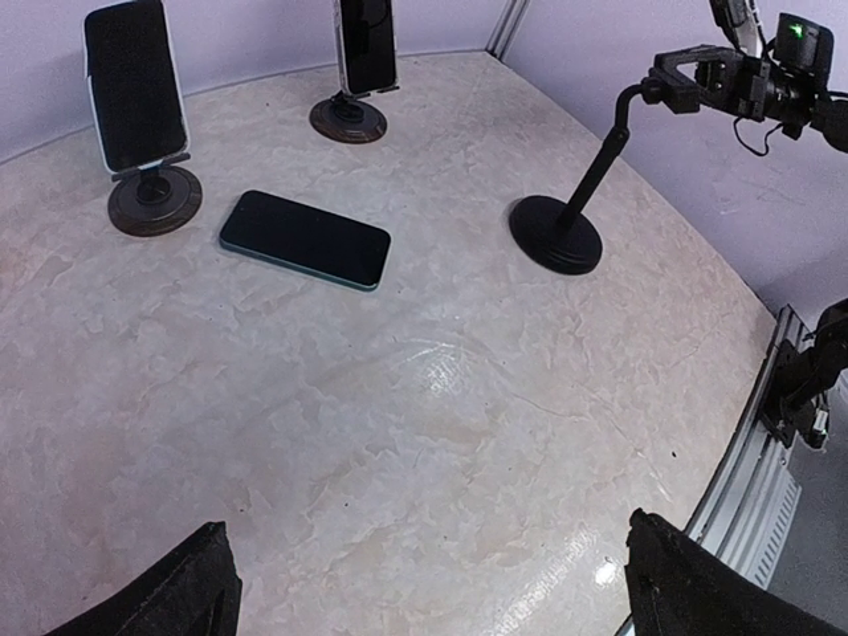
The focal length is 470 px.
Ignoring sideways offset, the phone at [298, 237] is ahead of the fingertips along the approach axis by 325 mm.
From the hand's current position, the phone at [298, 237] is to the left.
